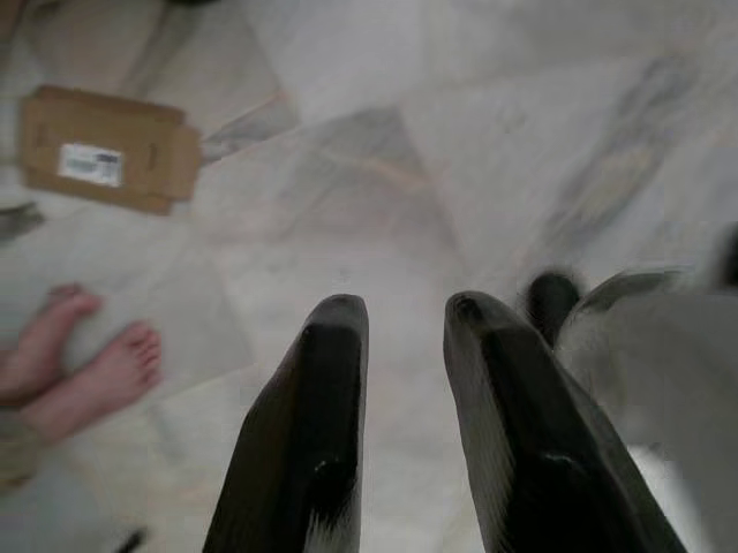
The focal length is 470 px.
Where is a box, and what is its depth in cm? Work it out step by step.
Pixel: (104, 151)
Edge pixels: (99, 199), (118, 98)
Span in the image = √((118 − 99)² + (199 − 98)²) = 103 px
Actual span ≈ 16.3 cm
Depth = focal length × actual span ÷ span in the image = 470 × 16.3 ÷ 103 = 74.4 cm
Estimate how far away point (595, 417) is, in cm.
6.4
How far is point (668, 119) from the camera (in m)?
0.553
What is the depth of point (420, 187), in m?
0.611
